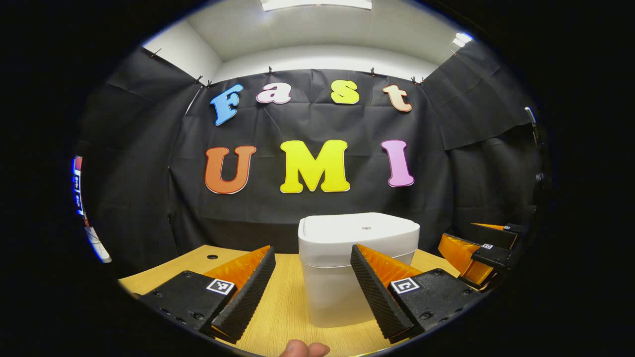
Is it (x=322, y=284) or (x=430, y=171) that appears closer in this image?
(x=322, y=284)

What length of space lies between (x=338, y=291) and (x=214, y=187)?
78.2 cm

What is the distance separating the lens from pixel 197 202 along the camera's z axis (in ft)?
2.18

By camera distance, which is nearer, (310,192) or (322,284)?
(322,284)

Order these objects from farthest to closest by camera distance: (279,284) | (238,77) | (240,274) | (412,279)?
(238,77) > (279,284) > (240,274) > (412,279)

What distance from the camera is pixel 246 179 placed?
0.74 m

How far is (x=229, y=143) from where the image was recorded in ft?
2.55

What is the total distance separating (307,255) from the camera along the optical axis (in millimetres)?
180

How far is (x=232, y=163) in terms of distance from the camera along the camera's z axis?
757mm

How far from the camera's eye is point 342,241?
0.17m

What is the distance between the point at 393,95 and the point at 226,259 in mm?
1417

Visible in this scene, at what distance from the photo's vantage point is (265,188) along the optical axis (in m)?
0.74

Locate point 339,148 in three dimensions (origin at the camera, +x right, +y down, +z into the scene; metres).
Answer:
(0.124, -0.194, 0.807)

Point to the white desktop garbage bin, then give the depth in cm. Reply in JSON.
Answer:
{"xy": [334, 281], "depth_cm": 17.4}

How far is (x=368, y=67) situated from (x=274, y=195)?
136.7 centimetres

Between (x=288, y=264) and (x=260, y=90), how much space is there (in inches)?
44.16

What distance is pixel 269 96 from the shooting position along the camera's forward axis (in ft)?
2.75

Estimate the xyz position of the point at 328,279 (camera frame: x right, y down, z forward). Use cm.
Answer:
(1.7, 15.0, 17.4)

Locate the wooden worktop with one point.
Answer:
(283, 307)

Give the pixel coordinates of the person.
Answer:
[302,350]
